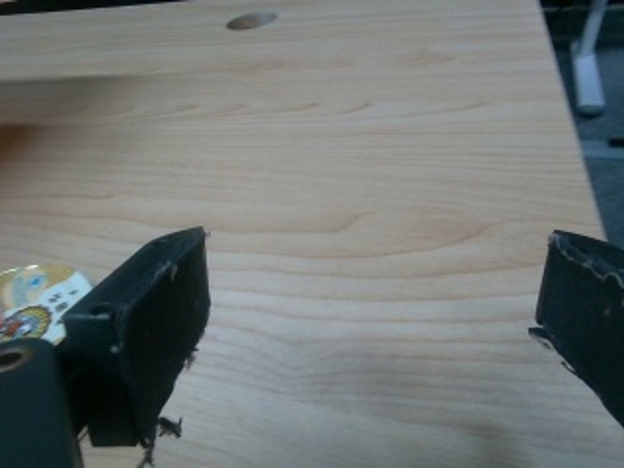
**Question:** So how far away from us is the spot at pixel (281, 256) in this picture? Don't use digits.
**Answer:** Seventeen centimetres.

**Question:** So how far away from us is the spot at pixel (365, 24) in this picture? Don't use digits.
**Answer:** Thirty-five centimetres.

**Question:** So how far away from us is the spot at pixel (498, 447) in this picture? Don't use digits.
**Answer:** Eleven centimetres.

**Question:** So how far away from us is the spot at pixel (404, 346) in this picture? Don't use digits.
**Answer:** Fourteen centimetres.

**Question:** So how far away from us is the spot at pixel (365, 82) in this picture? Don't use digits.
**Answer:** Twenty-seven centimetres.

